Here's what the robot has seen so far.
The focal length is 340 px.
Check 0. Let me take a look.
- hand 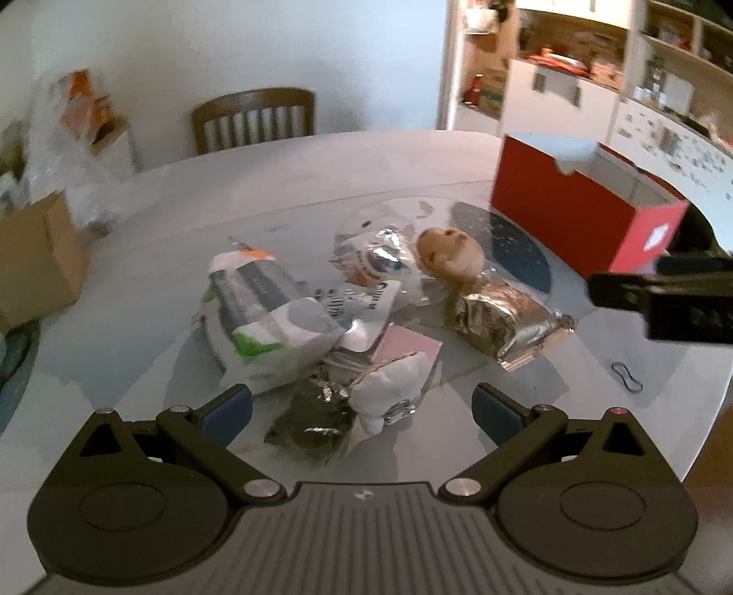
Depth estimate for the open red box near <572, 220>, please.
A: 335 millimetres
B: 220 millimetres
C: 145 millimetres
A
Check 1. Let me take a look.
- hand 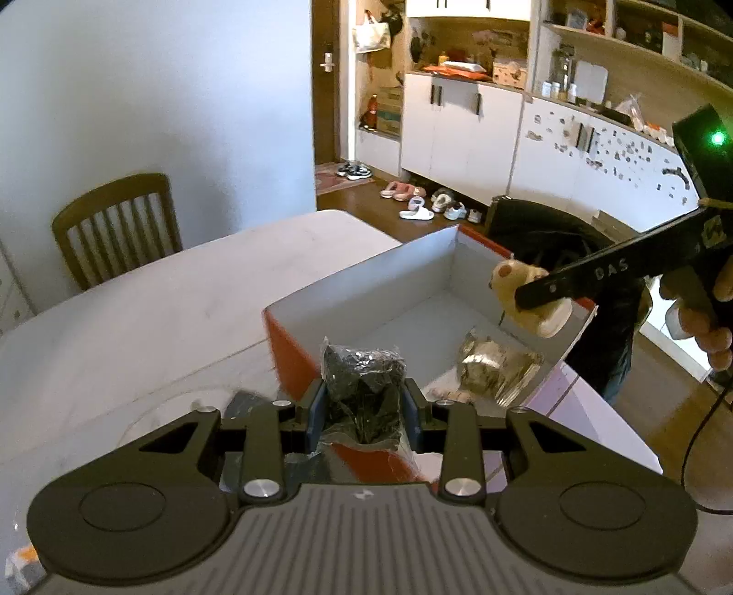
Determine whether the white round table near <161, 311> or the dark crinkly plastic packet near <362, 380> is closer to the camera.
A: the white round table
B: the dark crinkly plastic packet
B
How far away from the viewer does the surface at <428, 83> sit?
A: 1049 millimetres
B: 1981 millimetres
B
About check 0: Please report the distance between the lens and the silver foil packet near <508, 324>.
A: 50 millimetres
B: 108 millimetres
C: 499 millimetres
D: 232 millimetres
D
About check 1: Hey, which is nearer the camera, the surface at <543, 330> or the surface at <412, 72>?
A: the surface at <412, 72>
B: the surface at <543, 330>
B
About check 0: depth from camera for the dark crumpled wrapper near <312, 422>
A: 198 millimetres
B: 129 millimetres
A
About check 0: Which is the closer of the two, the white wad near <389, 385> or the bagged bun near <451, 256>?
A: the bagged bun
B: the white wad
B
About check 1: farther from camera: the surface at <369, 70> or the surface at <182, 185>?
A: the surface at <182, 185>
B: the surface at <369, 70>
B
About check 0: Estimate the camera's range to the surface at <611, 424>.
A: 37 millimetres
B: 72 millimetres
B
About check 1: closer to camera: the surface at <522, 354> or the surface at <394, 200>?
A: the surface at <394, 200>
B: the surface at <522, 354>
B
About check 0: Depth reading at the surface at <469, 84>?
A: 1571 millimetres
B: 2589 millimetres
B
